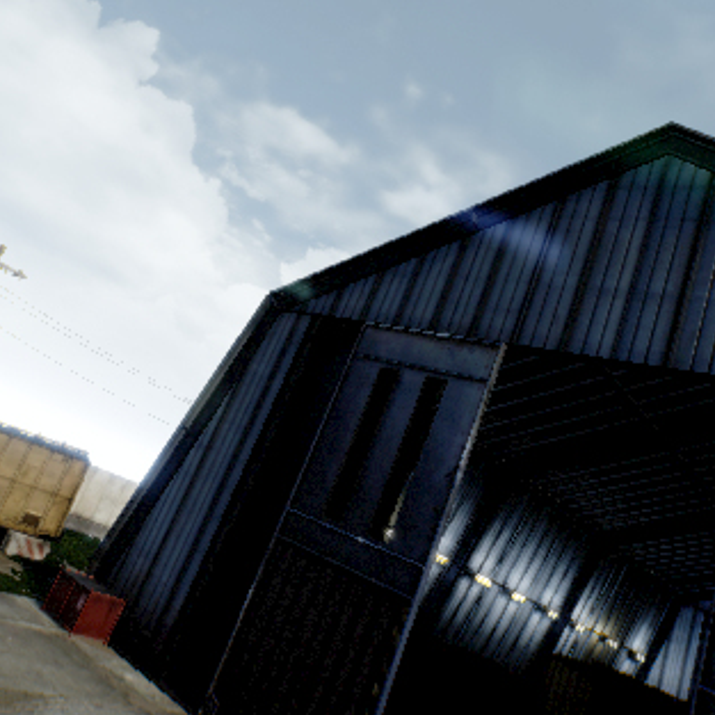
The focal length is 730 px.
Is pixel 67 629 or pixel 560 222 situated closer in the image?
pixel 560 222

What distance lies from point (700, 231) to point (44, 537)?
94.0 ft

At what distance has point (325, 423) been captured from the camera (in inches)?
805

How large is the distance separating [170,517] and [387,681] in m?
9.08

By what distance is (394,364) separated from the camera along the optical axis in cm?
1990

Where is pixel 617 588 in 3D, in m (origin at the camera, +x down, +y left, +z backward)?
(14.42, -16.83, -50.13)

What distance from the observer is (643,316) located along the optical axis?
16474 millimetres

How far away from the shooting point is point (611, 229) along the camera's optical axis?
58.6 feet

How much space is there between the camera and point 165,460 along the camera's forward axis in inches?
934

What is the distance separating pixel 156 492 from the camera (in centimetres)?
2356

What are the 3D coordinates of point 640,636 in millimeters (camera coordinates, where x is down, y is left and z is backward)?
(19138, -20034, -55400)

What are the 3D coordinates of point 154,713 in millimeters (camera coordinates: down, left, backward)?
(7723, 4522, -17621)

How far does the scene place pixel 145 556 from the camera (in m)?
22.6

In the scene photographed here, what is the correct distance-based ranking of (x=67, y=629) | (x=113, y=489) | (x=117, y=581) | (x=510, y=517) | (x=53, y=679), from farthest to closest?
(x=113, y=489) → (x=510, y=517) → (x=117, y=581) → (x=67, y=629) → (x=53, y=679)

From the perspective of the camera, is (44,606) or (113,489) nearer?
(44,606)

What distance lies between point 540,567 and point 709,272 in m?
29.5

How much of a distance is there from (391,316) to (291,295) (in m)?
4.38

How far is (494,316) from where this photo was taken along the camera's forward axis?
1883cm

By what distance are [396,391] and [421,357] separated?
1.11 m

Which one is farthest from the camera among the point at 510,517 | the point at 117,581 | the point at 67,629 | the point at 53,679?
the point at 510,517

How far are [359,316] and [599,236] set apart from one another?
284 inches

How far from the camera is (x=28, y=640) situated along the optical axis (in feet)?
61.1

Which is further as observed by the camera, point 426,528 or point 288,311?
point 288,311
